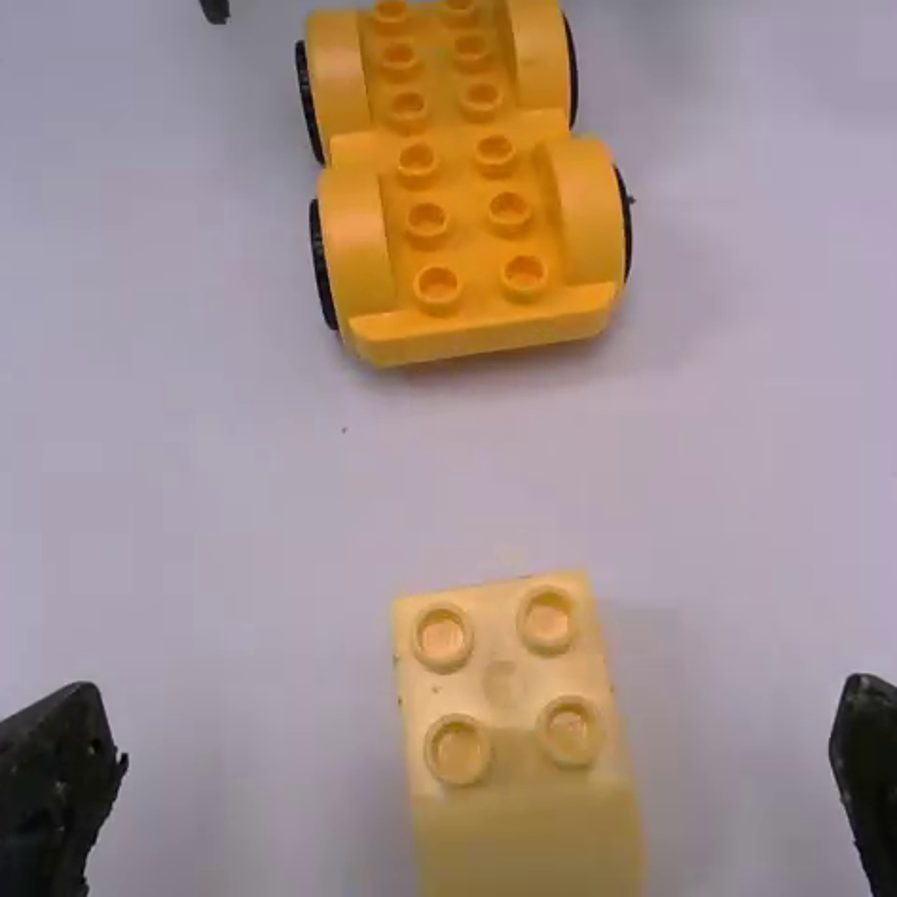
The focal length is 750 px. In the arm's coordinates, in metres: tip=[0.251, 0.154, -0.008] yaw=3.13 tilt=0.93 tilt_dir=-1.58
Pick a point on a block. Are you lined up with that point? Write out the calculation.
Block: at (514, 740)
Going straight down, the gripper lands at: (475, 732)
Offset right in the image ≈ 0.005 m
Offset up in the image ≈ -0.001 m
Image right, in the arm's axes = (cos(yaw), sin(yaw)) = (cos(3.13), sin(3.13)) = (-1.000, 0.012)
Image up, in the arm's axes = (-sin(yaw), cos(yaw)) = (-0.012, -1.000)
Move = offset right × image right + offset up × image up = 0.005 × (-1.000, 0.012) + (-0.001) × (-0.012, -1.000) = (-0.005, 0.001) m
New position = tip + move = (0.251, 0.154) + (-0.005, 0.001) = (0.246, 0.155) m
Length of the move = √((-0.005)² + 0.001²) = 0.005 m
Lined up (within 0.02 m)? 0.005 < 0.02, so yes
